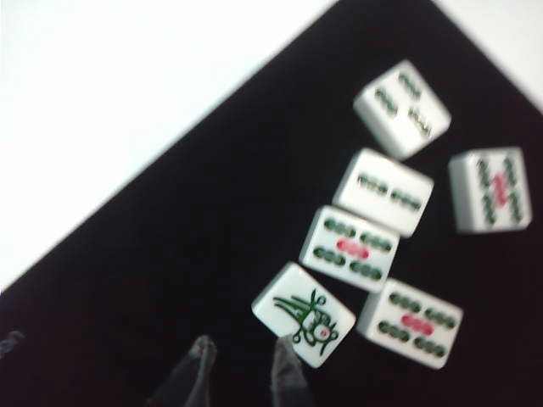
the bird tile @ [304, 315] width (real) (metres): 0.031
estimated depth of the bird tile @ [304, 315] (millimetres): 193
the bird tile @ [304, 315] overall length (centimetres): 4.6
